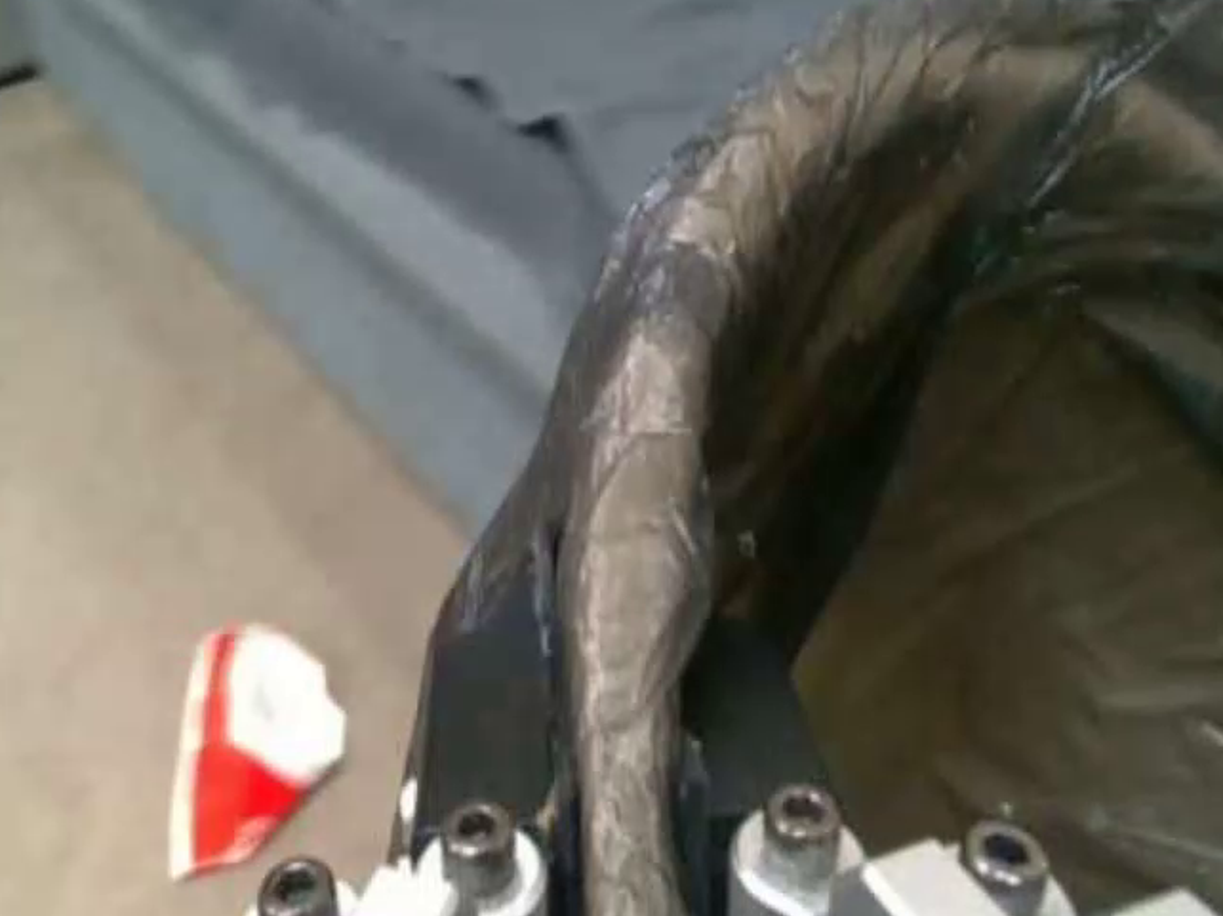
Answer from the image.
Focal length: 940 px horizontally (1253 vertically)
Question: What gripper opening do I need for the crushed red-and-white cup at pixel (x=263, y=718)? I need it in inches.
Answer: 4.2in.

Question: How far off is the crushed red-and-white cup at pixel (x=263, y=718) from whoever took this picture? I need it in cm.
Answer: 63.1cm.

